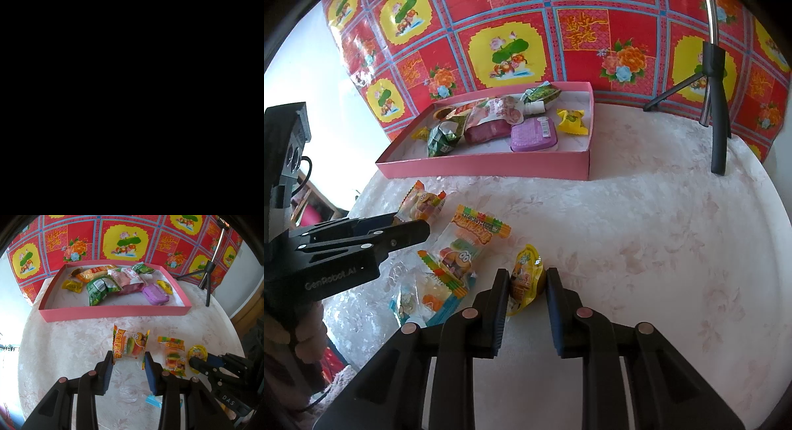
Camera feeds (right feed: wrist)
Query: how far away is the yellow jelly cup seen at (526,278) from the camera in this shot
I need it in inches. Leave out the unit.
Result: 4.2
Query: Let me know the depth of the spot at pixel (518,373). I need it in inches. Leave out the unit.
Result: 3.9
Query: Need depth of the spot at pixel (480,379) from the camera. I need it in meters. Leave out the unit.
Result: 0.097
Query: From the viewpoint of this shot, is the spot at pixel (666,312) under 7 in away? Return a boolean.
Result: true
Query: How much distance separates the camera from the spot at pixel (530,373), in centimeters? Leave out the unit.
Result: 9.7
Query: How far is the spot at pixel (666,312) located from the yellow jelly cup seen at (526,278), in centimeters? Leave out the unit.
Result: 9.4
